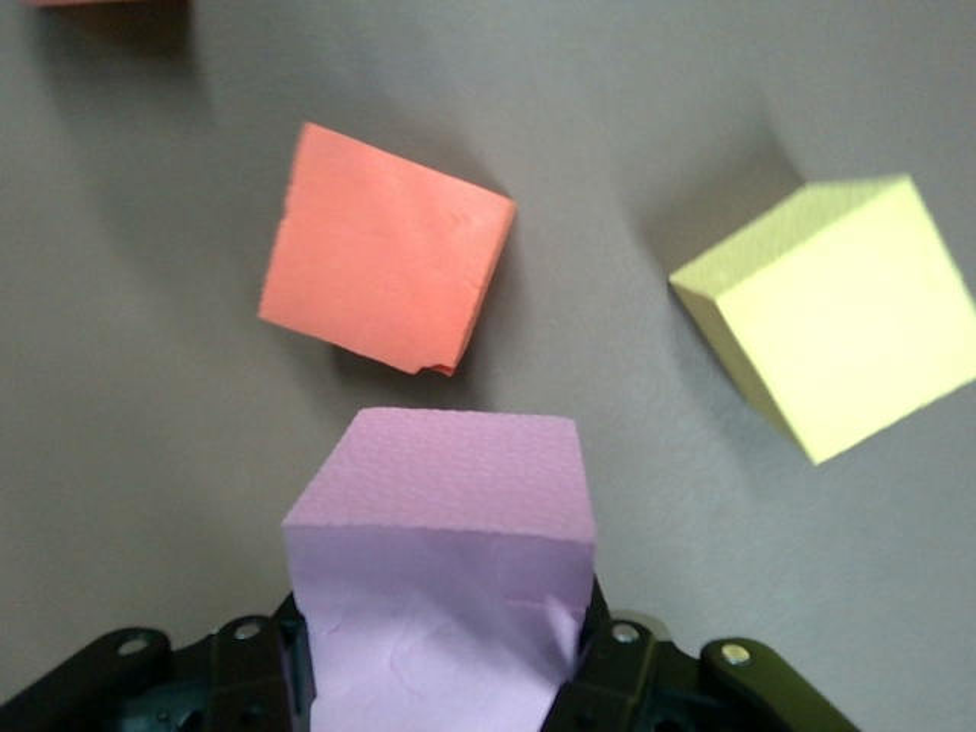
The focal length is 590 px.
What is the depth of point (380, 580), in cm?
11.2
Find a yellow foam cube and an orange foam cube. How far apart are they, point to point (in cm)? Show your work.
Yellow foam cube: pixel (834, 311), depth ≈ 16.9 cm
Orange foam cube: pixel (388, 247), depth ≈ 17.1 cm
Difference in the image plane ≈ 13.0 cm
Depth difference = 17.1 − 16.9 = 0.2 cm
Total distance = √(difference in the image plane² + depth difference²) = √(13.0² + 0.2²) = 13.0 cm
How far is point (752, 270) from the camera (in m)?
0.172
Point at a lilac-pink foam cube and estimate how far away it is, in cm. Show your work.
Pixel: (443, 534)
Edge pixels: (290, 570), (592, 570)
Size in pixels = 592 − 290 = 302 px
Real size ≈ 5.8 cm
Depth = focal length × real size / size in pixels = 590 × 5.8 / 302 = 11.3 cm
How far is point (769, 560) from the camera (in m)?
0.256
